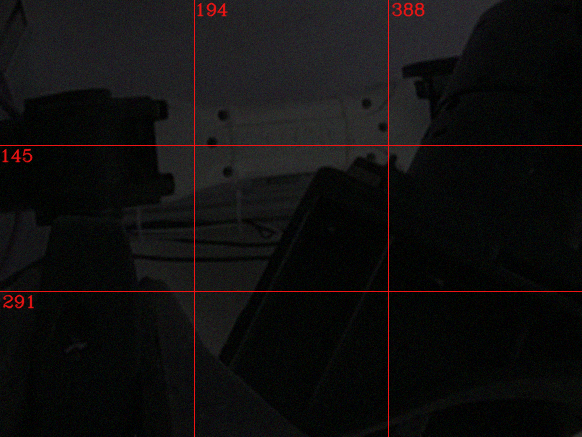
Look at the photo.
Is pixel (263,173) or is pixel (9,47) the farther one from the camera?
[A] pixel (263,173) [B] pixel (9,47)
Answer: B
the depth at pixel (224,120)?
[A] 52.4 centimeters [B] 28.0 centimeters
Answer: A
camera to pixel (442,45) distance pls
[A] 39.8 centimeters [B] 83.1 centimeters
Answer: B
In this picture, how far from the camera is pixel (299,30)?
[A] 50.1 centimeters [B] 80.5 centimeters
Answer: B
